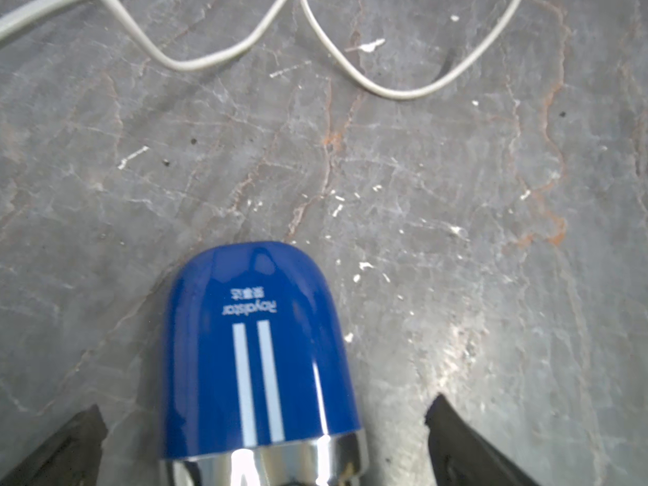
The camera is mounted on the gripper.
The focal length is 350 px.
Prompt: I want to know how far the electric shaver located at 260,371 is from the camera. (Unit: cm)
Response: about 9.3 centimeters

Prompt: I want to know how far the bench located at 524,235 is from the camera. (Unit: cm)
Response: about 16.5 centimeters

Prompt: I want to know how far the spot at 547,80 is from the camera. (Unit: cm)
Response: about 20.3 centimeters

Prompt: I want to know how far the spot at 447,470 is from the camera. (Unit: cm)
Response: about 9.4 centimeters

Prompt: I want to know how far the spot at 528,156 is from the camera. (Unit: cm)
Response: about 18.2 centimeters

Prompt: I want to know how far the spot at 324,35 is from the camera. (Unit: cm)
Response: about 18.2 centimeters

